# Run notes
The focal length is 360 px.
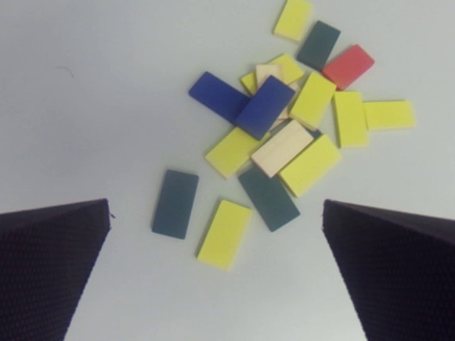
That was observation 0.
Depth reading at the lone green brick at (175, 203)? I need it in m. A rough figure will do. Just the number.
0.23
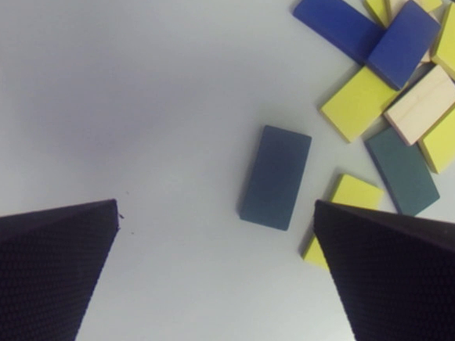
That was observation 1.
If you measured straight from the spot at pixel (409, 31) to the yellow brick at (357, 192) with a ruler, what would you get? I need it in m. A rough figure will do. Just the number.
0.08
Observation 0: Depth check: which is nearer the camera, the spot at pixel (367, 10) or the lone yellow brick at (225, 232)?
lone yellow brick at (225, 232)
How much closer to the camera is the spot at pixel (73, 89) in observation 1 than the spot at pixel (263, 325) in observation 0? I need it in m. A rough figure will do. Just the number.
0.05
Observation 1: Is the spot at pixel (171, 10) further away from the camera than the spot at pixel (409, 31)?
yes
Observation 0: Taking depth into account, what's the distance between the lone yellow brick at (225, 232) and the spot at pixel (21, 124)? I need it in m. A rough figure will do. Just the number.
0.17
